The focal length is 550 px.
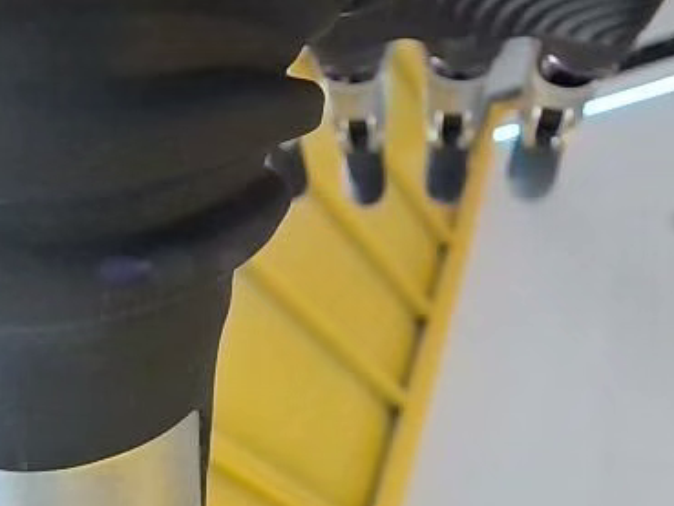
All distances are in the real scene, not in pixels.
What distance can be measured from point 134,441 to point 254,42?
5.7 cm

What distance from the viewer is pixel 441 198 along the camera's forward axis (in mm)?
191

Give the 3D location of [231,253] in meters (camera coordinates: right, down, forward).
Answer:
(-0.014, 0.000, 0.074)

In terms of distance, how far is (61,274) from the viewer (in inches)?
2.48

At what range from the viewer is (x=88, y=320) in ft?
0.208

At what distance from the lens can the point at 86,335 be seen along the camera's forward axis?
6.9 cm

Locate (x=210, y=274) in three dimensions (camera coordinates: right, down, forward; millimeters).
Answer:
(-16, 3, 73)

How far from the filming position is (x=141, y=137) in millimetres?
57

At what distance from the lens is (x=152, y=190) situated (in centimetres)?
6.4

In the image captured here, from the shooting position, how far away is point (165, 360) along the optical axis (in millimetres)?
76

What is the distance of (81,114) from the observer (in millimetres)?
53

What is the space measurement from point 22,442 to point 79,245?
0.033m

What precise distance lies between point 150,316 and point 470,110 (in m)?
0.107

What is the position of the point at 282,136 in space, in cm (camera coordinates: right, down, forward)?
(-0.7, -1.5, 7.2)

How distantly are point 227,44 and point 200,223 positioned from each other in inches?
0.88

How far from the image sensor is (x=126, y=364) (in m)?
0.073
